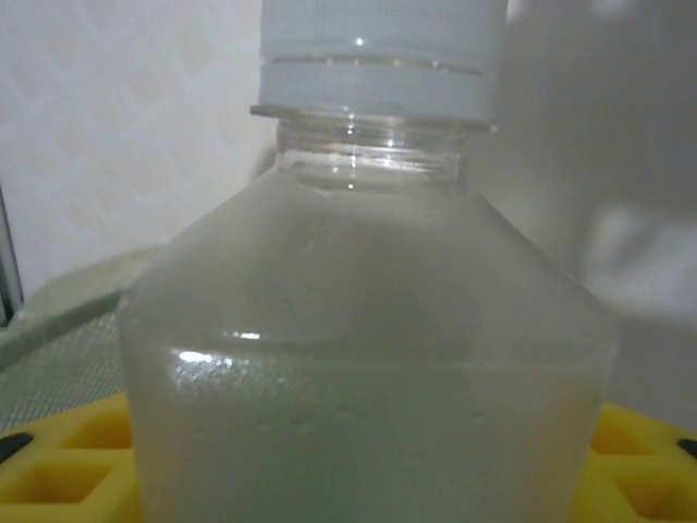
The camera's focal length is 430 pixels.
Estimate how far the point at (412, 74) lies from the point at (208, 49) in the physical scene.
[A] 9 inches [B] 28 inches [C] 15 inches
[A] 9 inches
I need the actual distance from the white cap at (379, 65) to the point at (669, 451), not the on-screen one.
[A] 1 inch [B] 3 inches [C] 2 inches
[B] 3 inches
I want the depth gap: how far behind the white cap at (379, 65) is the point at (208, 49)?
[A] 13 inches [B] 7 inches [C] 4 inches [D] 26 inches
[B] 7 inches
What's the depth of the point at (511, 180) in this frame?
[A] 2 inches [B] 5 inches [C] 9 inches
[C] 9 inches
